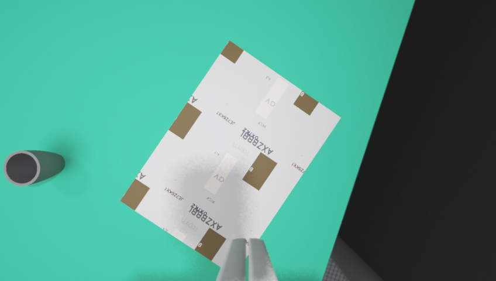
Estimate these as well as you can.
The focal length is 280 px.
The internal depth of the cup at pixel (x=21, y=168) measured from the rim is 62 mm.
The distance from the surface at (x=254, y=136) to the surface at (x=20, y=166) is 325 mm.
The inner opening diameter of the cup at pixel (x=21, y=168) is 39 mm.
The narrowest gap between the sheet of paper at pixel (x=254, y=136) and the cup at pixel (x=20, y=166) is 95 mm.
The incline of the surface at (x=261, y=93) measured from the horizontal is 0°.
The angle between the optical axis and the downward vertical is 2°.
